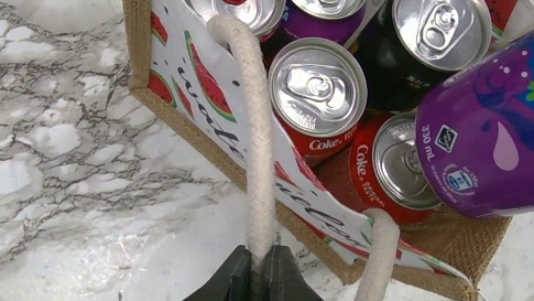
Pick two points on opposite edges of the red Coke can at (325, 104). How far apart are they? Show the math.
Actual size ≈ 6.0 cm
Opposite edges: (290, 43), (348, 143)
Apparent size = √((348 - 290)² + (143 - 43)²) = 116 px
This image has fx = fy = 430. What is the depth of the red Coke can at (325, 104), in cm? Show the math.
Distance from the camera = focal length · actual size / apparent size = 430 · 6.0 / 116 = 22.2 cm
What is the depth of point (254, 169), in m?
0.14
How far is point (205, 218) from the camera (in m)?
0.32
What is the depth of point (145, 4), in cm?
20.1
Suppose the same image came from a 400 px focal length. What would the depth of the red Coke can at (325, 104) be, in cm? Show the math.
Distance from the camera = focal length · actual size / apparent size = 400 · 6.0 / 116 = 20.7 cm
